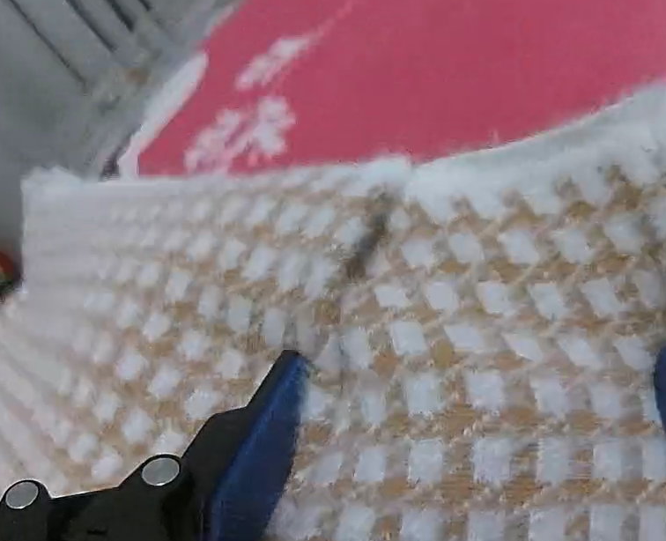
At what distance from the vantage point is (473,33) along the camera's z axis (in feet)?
0.674

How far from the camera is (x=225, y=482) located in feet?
0.283

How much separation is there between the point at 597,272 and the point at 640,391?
0.030 metres

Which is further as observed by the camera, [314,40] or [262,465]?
[314,40]

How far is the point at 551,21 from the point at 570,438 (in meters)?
0.159

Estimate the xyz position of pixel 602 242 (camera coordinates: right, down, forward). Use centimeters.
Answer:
(6.1, -0.6, 11.4)

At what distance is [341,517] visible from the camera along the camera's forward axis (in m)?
0.112

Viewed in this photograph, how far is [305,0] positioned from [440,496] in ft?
1.059

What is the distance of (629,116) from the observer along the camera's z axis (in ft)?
0.393

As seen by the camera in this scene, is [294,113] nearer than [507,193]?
No

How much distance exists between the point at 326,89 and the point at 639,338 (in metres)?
0.186

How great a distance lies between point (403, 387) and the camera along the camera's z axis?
12.3cm

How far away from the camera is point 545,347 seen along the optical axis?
112 millimetres

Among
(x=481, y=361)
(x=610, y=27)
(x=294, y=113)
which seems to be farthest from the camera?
(x=294, y=113)

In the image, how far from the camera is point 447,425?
0.371ft

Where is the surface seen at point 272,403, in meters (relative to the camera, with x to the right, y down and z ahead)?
(-0.013, 0.026, 0.108)

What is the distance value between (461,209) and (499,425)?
5.8 cm

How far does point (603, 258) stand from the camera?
113 millimetres

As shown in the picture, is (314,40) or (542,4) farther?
(314,40)

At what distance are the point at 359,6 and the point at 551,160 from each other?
0.195 m

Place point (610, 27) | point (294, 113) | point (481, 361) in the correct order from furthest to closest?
point (294, 113)
point (610, 27)
point (481, 361)

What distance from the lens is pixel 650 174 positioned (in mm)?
111

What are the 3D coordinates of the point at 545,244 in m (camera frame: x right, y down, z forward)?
(0.050, -0.006, 0.122)
